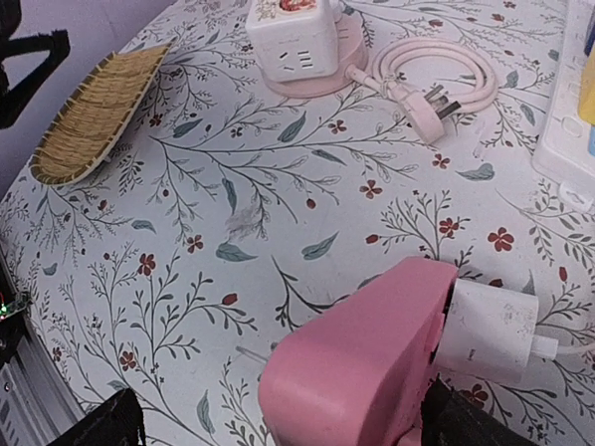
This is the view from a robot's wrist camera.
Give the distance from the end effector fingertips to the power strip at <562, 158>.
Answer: 8.4 inches.
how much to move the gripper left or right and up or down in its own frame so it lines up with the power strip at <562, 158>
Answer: 7.0 inches right and 2.5 inches up.
